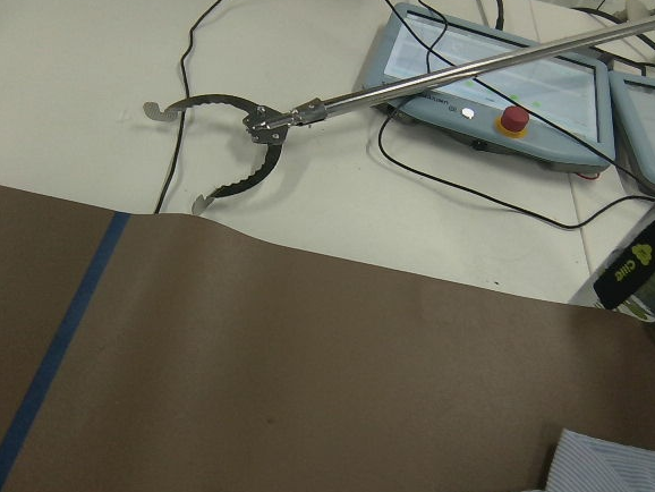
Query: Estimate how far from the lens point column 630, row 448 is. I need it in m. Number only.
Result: 0.300
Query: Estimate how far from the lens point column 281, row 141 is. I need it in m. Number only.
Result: 0.531
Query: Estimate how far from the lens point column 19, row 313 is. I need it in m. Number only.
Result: 0.291
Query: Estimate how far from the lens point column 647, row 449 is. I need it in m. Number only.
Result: 0.304
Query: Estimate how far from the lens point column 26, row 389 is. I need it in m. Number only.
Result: 0.267
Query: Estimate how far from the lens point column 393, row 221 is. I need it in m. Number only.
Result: 0.527
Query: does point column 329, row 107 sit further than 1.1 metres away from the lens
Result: no
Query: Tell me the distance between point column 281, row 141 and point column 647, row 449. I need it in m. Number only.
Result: 0.395
